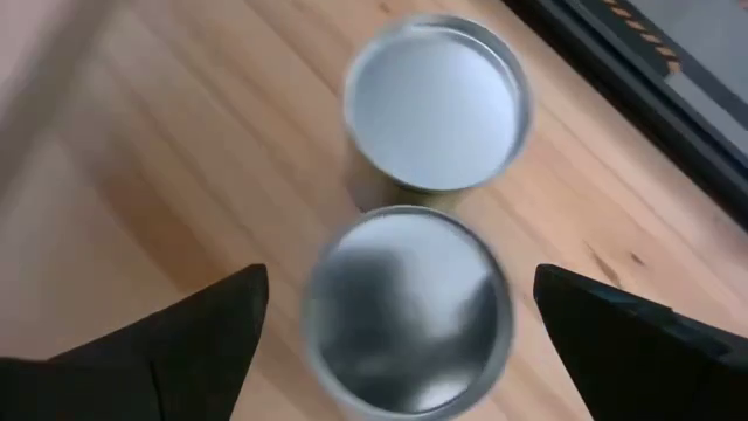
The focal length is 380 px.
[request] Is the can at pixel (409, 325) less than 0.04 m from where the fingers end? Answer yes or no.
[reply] yes
